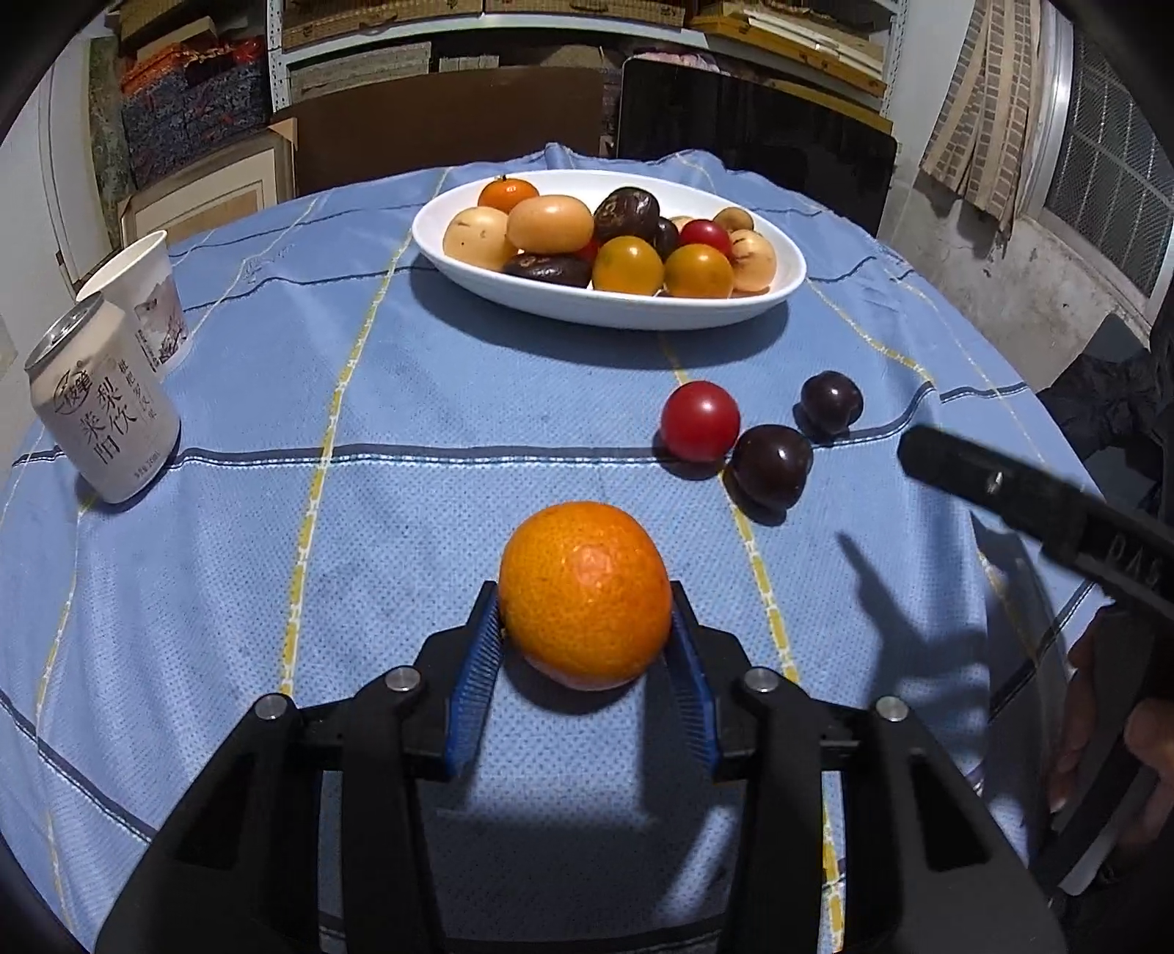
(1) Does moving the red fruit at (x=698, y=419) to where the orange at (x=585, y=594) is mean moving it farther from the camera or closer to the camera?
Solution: closer
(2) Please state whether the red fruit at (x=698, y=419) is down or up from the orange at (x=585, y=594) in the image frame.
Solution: up
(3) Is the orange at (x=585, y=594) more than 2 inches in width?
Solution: no
